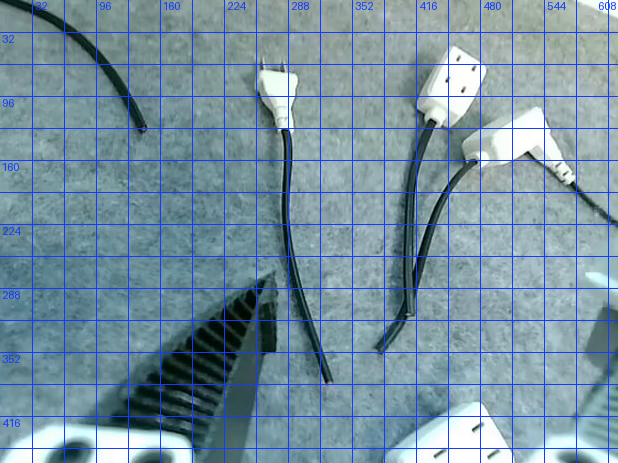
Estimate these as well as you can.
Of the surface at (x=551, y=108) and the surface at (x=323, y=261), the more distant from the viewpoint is the surface at (x=551, y=108).
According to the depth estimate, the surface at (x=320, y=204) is 26.9 centimeters from the camera.
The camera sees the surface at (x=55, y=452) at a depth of 7.2 centimeters.
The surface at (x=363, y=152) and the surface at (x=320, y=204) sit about 4.2 centimeters from each other.
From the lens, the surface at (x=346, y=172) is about 27.7 centimeters away.
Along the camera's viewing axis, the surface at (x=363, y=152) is 28.4 centimeters out.
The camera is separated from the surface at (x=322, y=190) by 27.3 centimeters.
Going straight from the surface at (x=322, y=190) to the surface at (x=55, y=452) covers 21.3 centimeters.
